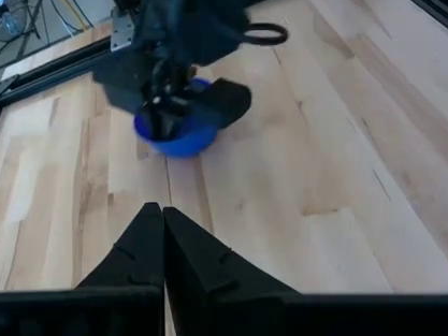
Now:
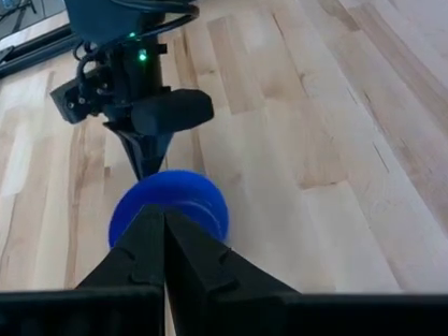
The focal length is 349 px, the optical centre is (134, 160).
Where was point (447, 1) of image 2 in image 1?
[438, 30]
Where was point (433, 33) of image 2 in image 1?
[426, 61]
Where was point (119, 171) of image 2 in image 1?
[122, 198]
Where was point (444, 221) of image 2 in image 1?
[447, 247]
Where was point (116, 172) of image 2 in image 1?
[119, 199]
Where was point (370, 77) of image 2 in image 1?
[367, 104]
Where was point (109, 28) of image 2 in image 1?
moved
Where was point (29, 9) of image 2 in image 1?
[33, 34]
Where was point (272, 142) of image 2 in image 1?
[273, 168]
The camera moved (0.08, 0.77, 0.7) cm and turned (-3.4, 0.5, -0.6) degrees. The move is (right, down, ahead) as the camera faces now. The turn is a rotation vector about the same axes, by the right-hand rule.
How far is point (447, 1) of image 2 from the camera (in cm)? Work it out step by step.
In image 1: (438, 30)
Lens distortion: small
Without the rotation = (438, 30) rotated by (3.4, -0.5, 0.6) degrees = (441, 10)
Disparity in y = 10 - 1 = 9 px, too small to triangulate
Depth by eye ≈ 39.7 cm
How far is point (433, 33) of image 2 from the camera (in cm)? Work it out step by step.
In image 1: (426, 61)
Lens distortion: too large to triangulate
Depth by eye ≈ 37.9 cm
